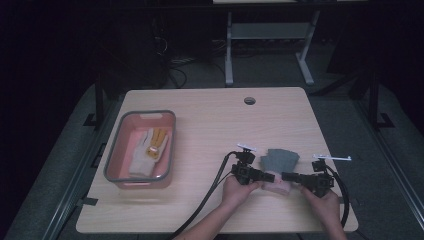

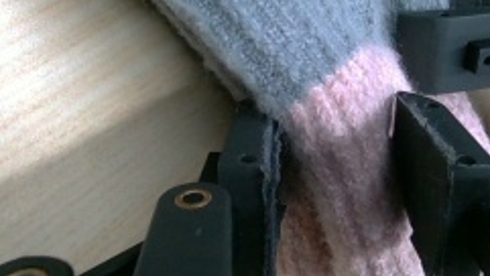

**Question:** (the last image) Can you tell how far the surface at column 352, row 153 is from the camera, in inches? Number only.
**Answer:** 3.4

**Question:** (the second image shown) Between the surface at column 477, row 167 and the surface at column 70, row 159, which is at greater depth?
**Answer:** surface at column 70, row 159

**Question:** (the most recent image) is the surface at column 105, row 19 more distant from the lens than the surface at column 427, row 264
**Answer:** Yes

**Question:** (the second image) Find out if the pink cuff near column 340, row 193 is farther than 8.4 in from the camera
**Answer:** No

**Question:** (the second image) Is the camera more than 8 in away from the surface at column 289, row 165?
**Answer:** No

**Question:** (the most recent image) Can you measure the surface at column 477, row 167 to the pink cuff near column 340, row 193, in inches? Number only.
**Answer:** 1.1

